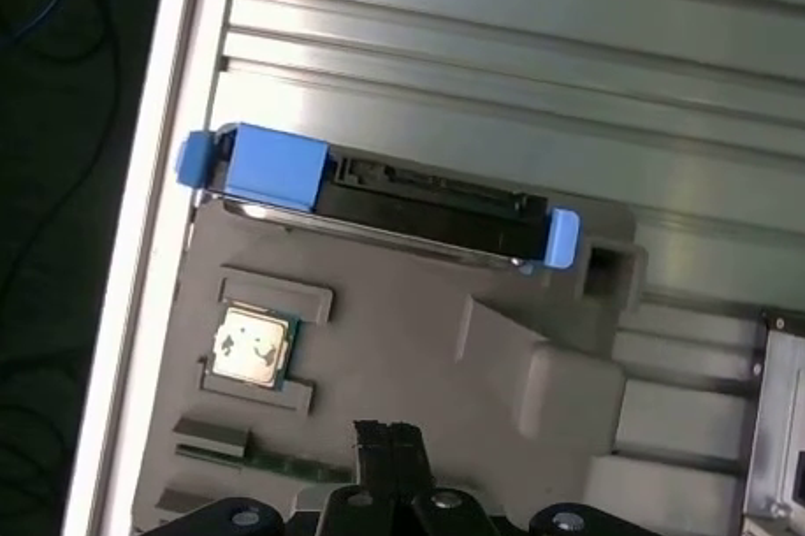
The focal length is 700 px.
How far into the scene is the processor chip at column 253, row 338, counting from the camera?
about 0.333 meters
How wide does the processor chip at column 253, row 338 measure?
about 0.036 meters
